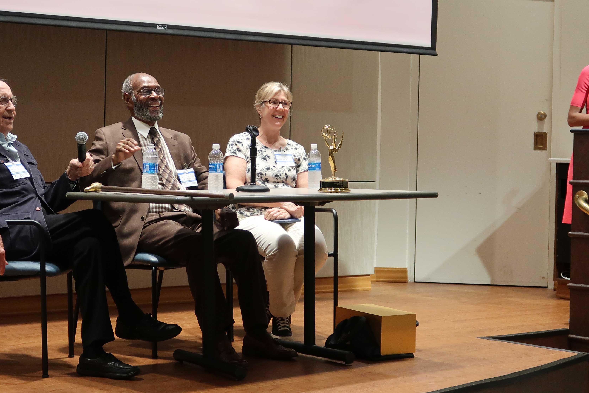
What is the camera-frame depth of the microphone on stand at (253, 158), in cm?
291.6
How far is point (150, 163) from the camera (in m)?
2.877
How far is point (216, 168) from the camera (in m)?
2.846
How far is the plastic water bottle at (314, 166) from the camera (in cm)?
321.3
